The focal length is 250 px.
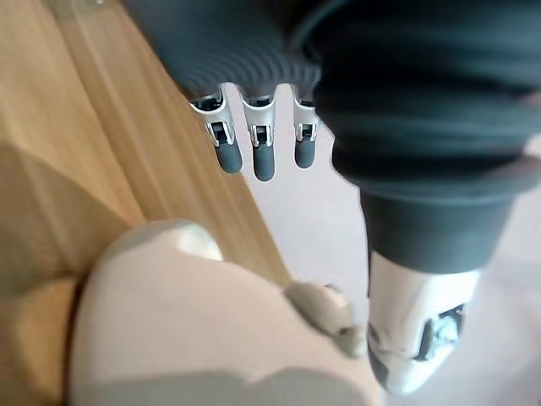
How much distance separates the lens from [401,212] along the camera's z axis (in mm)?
57

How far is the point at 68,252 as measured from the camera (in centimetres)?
8.5

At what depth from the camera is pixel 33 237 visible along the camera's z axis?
0.075 metres

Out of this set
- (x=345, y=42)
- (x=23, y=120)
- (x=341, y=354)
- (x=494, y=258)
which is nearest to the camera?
(x=345, y=42)

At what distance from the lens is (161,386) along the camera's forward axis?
0.069 meters

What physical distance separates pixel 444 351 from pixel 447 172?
5.1cm

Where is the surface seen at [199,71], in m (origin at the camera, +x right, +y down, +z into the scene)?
(-0.020, -0.036, 0.066)

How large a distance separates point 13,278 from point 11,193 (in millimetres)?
27

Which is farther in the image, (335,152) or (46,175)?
(46,175)

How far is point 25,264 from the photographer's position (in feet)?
0.227

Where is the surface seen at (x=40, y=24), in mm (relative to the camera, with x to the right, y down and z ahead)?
(-126, -99, 132)

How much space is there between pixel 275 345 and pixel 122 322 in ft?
0.151

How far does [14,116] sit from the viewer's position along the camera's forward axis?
0.291 ft

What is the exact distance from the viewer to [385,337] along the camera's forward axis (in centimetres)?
7.0

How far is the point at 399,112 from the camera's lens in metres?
0.048

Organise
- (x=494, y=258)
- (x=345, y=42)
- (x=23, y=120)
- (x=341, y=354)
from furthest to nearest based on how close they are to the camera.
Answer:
(x=494, y=258) > (x=23, y=120) > (x=341, y=354) > (x=345, y=42)

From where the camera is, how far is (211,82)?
0.070 meters

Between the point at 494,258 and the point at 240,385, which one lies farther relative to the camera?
the point at 494,258

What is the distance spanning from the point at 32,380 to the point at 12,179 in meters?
0.057

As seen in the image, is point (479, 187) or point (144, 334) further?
point (144, 334)

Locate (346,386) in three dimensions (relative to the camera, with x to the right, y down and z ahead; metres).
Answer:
(0.019, 0.048, 0.070)

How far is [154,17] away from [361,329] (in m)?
0.092
